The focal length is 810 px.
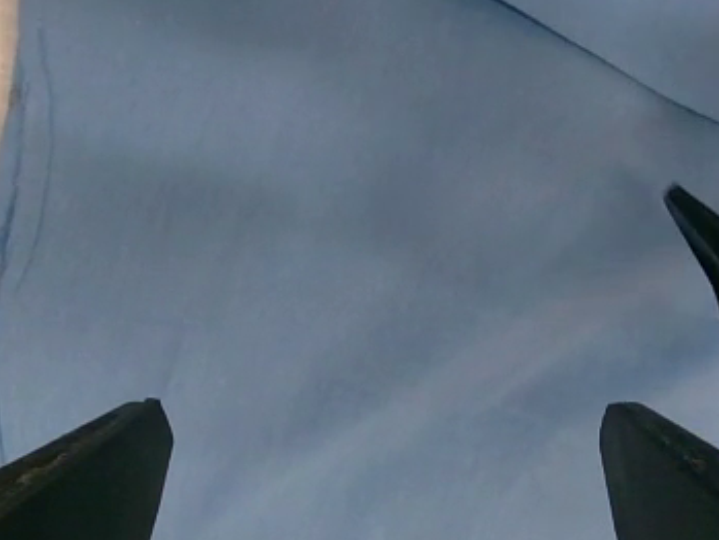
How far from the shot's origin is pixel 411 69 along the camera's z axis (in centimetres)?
23.4

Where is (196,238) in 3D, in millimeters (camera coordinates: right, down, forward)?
(-46, -9, 235)

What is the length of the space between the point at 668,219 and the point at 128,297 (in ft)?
0.59

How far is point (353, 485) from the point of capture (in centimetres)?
28.0

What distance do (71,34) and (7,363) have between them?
0.09 meters

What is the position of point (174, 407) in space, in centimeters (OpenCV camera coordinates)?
(-5.7, 4.3, 25.1)

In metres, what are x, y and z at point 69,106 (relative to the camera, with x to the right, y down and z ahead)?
(-0.074, -0.042, 0.215)

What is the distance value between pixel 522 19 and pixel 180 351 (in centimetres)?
14.1

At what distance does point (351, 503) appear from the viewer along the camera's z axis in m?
0.28

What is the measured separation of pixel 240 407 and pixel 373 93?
10.5cm

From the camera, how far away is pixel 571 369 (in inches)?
11.32

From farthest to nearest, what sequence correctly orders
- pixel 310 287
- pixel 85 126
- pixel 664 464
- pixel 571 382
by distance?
pixel 571 382
pixel 310 287
pixel 85 126
pixel 664 464

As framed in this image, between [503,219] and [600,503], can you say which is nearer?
[503,219]

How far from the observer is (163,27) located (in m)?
0.21

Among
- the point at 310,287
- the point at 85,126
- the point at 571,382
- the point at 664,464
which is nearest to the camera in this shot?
the point at 664,464

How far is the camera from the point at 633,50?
25.1cm

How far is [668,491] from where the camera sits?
0.357 feet

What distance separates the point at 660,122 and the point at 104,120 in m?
0.17

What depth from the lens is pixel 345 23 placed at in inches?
8.87

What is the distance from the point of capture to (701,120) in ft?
0.87

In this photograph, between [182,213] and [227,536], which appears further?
[227,536]

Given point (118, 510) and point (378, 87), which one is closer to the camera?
point (118, 510)

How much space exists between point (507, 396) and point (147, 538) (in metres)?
0.17
